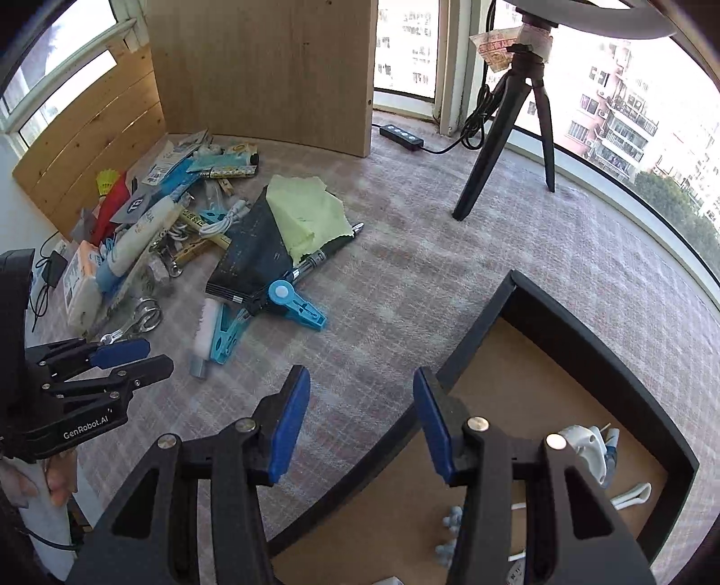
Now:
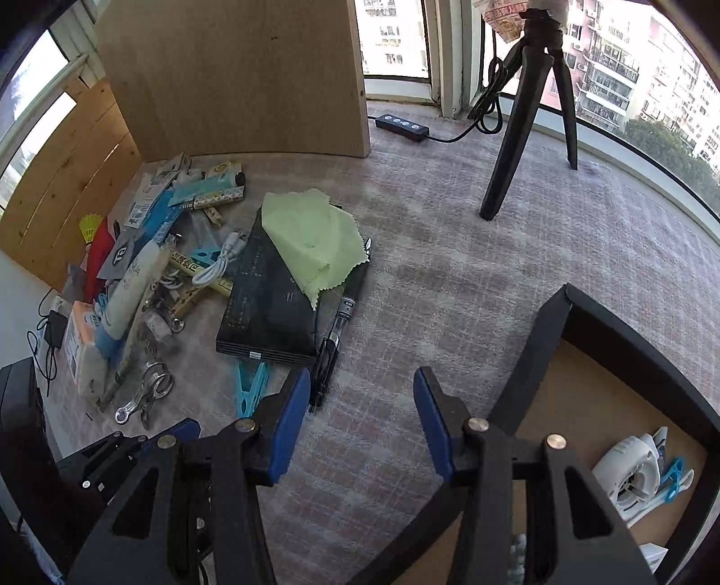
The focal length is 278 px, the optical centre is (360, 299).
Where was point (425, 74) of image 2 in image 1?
[431, 95]
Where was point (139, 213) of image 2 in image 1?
[158, 174]
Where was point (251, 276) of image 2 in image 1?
[248, 235]
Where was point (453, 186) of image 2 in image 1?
[434, 190]
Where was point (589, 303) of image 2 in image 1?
[535, 289]
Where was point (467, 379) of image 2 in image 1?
[417, 343]
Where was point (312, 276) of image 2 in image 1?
[299, 242]
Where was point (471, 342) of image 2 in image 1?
[426, 313]
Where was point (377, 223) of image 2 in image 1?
[363, 210]
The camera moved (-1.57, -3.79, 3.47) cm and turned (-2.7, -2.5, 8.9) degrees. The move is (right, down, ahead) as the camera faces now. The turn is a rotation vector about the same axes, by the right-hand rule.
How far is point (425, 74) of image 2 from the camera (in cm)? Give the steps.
Same point in image 1: (431, 95)
Lens distortion: too large to triangulate
Estimated depth ≈ 27.8 cm
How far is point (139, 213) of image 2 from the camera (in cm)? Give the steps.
Same point in image 1: (158, 174)
Lens distortion: too large to triangulate
Estimated depth ≈ 28.6 cm
